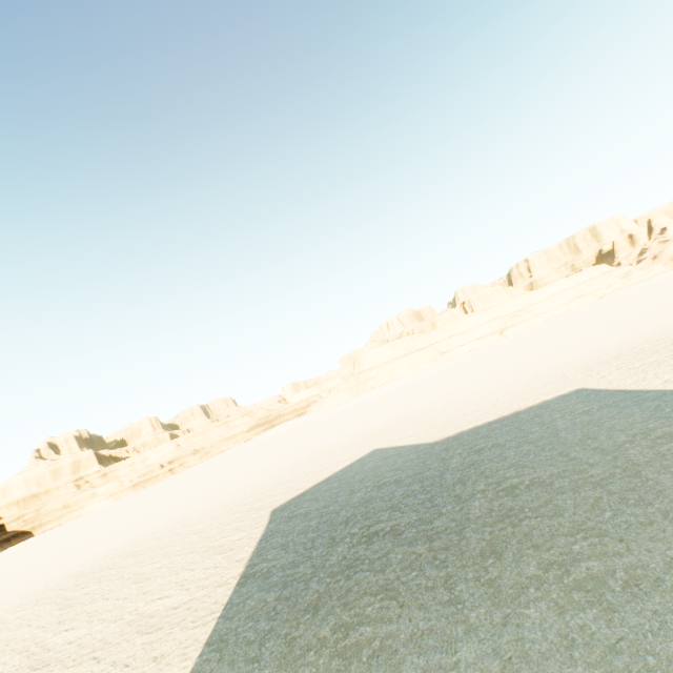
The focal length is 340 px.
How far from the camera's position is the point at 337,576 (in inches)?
300

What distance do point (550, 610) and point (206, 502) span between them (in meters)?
24.7

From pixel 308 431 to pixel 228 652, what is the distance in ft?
137

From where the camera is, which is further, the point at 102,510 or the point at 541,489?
the point at 102,510

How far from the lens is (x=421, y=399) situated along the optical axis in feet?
107

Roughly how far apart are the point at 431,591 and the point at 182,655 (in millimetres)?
5483

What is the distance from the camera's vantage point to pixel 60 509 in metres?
69.9

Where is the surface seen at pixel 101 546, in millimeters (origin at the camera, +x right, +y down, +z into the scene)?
(-16806, 15001, 24062)

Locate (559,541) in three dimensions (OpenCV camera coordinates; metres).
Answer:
(3.88, 3.55, 5.85)

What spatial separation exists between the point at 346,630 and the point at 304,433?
4228 cm

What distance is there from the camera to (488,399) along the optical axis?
1988cm

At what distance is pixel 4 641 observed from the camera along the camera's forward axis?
12.4 m

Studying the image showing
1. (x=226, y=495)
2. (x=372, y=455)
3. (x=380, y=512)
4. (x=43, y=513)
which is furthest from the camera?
(x=43, y=513)

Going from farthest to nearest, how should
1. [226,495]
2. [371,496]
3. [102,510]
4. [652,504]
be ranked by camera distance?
[102,510]
[226,495]
[371,496]
[652,504]

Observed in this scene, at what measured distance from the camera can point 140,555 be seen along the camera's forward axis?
16.8 metres

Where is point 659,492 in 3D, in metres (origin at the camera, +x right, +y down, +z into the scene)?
(5.79, 2.80, 6.02)

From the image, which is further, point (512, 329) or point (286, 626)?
point (512, 329)

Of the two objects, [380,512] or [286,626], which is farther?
[380,512]

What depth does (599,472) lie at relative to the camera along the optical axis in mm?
7438

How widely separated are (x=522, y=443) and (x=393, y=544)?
18.8 ft

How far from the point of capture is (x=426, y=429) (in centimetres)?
1861

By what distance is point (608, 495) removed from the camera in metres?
6.53

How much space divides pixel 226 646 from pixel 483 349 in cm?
6838
